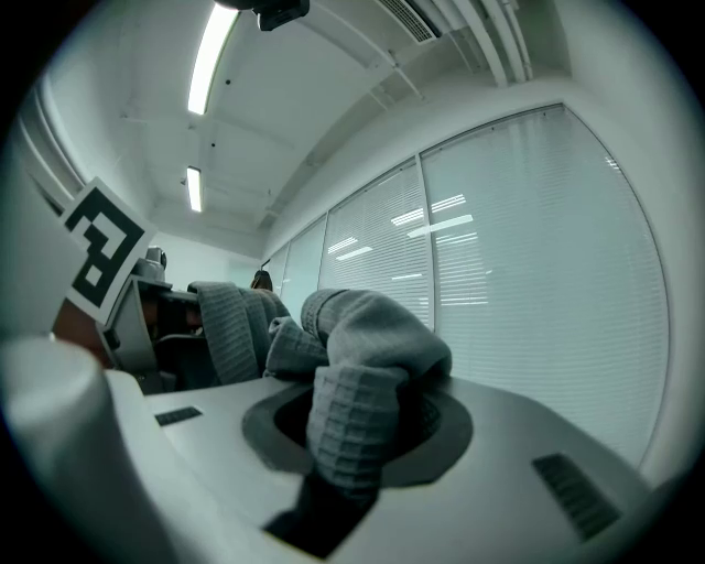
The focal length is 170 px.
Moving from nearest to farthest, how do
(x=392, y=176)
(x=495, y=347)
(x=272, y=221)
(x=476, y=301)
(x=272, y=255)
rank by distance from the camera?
(x=495, y=347) < (x=476, y=301) < (x=392, y=176) < (x=272, y=255) < (x=272, y=221)

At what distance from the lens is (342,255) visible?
138.5cm

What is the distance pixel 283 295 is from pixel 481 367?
2.317 metres

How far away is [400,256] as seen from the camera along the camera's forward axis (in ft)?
3.106

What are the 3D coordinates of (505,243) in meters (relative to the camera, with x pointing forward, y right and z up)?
(0.558, 0.631, 0.156)

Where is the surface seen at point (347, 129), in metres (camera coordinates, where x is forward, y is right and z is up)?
(1.713, -0.120, 1.967)

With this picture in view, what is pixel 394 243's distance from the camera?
99.7cm

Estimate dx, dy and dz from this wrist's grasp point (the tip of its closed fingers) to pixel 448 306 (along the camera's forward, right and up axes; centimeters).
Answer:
(58.6, 42.5, -6.7)

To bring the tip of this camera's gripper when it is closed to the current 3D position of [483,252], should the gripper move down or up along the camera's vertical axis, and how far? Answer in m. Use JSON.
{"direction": "up", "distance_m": 0.176}

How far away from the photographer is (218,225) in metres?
3.184

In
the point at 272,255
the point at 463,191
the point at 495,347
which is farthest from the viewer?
the point at 272,255

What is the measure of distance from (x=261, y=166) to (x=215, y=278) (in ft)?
8.442

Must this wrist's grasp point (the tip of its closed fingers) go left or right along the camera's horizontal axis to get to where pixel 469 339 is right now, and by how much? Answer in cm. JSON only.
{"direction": "right", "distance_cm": 47.9}

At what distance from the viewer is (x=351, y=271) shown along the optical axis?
123.8 centimetres

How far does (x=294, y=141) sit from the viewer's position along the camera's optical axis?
1772mm

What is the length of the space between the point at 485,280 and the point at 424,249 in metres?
0.342

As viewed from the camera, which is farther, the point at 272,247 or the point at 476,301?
the point at 272,247

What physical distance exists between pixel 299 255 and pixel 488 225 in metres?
2.018

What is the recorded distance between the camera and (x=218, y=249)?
3.160m

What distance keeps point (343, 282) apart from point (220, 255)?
3.626 meters

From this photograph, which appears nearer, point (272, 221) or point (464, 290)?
point (464, 290)

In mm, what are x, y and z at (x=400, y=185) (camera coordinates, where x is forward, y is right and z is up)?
(1061, 309, 672)

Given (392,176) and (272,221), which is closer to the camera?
(392,176)

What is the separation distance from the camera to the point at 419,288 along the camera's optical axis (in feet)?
2.685

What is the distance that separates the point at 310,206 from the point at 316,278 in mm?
1199

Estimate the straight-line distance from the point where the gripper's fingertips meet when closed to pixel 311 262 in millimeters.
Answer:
1772

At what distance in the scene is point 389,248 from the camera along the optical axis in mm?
1020
